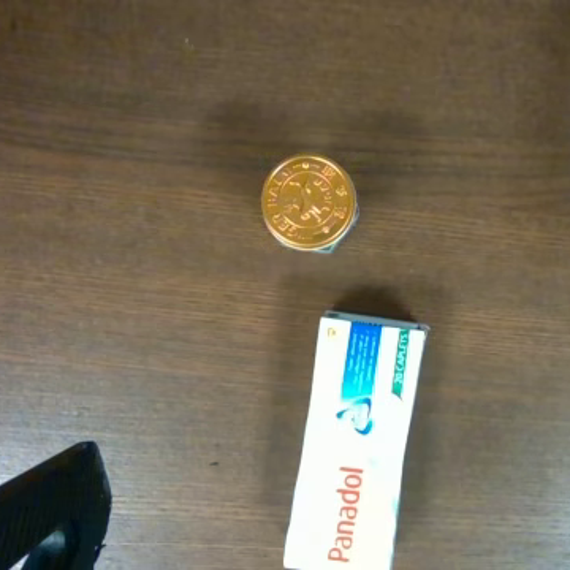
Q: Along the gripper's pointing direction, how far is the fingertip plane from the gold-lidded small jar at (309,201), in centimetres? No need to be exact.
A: 14 cm.
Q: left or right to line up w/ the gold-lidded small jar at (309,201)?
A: Left.
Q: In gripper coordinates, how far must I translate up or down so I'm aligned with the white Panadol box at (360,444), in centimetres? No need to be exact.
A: 9 cm down.
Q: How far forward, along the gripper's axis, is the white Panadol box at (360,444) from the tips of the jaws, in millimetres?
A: 106 mm.
